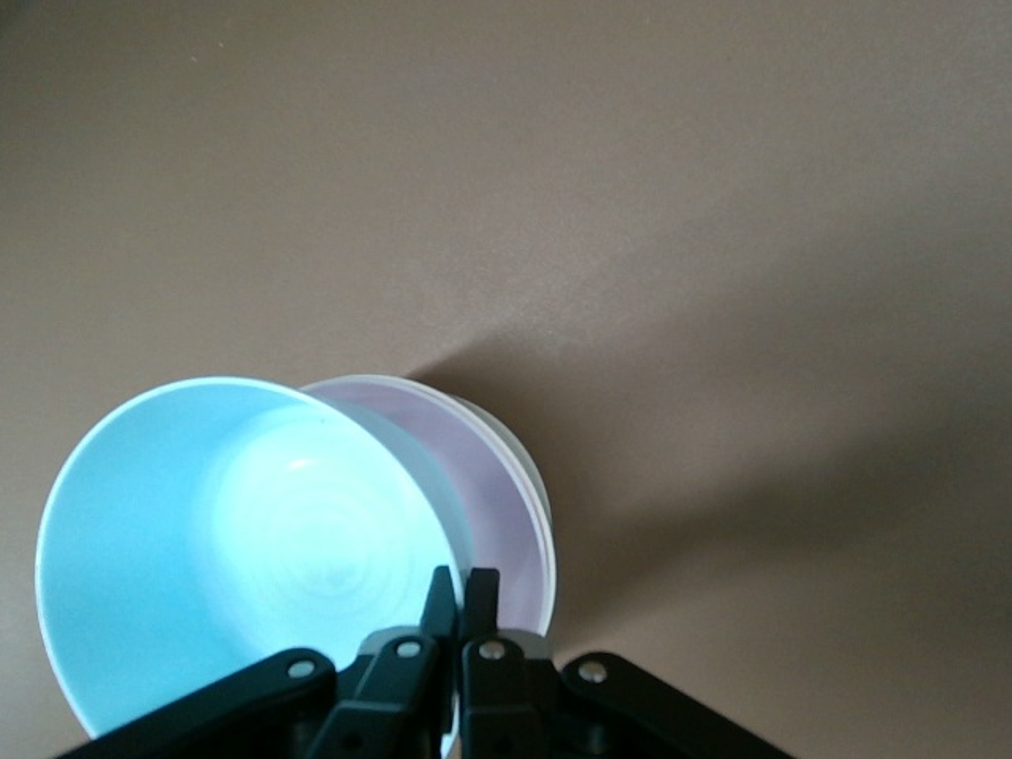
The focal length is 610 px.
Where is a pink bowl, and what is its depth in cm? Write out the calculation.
Pixel: (494, 498)
Endpoints: (376, 375), (556, 587)
Apparent span = sqrt((556 - 376)^2 + (587 - 375)^2) = 278 px
True span ≈ 10.0 cm
Distance = focal length * true span / apparent span = 610 * 10.0 / 278 = 21.9 cm
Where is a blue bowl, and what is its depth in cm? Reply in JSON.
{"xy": [237, 539], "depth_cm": 19.4}
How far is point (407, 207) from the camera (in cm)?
23.4
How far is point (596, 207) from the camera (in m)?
0.21
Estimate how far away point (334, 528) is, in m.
0.19
